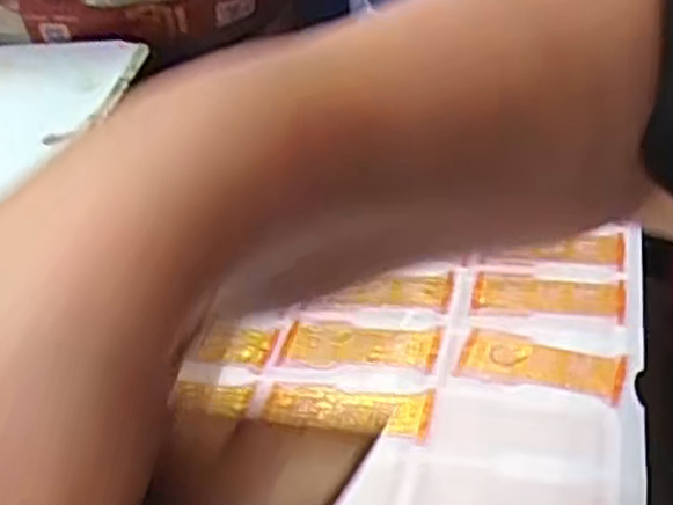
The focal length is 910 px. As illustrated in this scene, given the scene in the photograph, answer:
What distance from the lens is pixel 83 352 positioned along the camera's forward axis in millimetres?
164

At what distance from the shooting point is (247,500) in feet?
0.59

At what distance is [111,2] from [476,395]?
1.026 ft

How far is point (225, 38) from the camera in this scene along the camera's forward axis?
62.2cm

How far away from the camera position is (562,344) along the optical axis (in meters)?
0.52

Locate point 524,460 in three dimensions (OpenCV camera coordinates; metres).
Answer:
(0.097, 0.107, 0.457)

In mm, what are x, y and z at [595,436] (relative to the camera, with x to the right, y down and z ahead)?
(138, 98, 467)

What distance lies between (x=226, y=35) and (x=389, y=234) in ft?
1.37

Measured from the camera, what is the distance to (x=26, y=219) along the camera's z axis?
0.550ft

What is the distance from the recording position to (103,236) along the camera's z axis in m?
0.17

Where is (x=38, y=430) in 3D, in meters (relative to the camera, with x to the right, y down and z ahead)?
(-0.049, 0.030, 0.162)

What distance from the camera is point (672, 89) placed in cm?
27.0

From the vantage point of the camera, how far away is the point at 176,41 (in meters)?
0.60

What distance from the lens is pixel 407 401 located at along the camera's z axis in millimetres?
503
